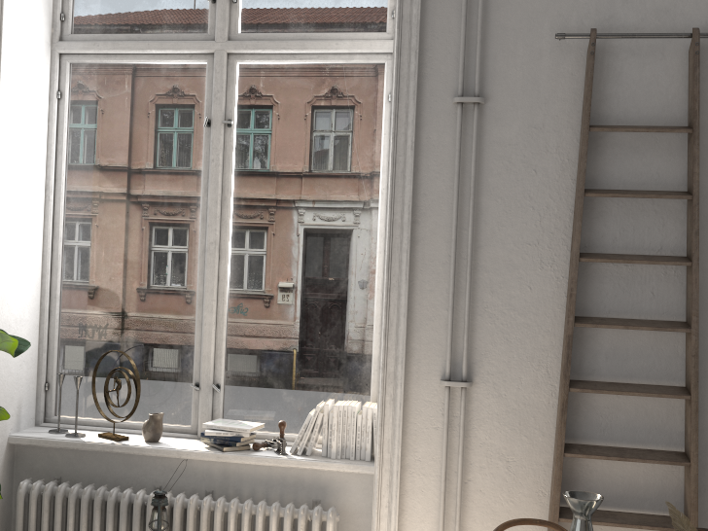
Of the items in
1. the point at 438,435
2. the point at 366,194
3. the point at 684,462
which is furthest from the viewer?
the point at 366,194

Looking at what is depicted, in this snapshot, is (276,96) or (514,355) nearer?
(514,355)

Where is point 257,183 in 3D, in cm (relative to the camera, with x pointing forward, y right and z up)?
(422, -48, 40)

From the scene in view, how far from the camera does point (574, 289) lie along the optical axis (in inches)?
135

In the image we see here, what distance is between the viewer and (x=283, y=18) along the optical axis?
13.8 feet

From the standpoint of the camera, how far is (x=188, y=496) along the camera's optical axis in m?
4.00

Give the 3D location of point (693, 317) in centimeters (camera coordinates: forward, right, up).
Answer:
(336, 130, -20)

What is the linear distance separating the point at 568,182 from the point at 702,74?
0.66 metres

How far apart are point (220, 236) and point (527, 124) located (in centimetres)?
158

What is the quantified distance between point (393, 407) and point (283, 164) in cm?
134

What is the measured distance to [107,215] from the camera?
432 cm

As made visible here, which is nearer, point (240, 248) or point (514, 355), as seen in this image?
point (514, 355)

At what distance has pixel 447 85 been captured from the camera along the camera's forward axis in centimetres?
360

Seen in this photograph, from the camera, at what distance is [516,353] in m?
3.54

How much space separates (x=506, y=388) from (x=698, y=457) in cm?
78

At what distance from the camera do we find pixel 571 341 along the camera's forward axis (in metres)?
3.41

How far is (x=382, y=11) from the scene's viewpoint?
4.16 m

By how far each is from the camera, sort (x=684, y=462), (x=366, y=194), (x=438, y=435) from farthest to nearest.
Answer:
(x=366, y=194), (x=438, y=435), (x=684, y=462)

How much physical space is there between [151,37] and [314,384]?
1.91 meters

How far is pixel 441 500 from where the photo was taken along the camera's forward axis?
353 centimetres

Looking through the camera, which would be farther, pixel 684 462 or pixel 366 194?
pixel 366 194

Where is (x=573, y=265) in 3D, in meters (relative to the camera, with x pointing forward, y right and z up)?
(3.42, 0.86, 0.00)

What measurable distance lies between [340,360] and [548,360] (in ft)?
3.48
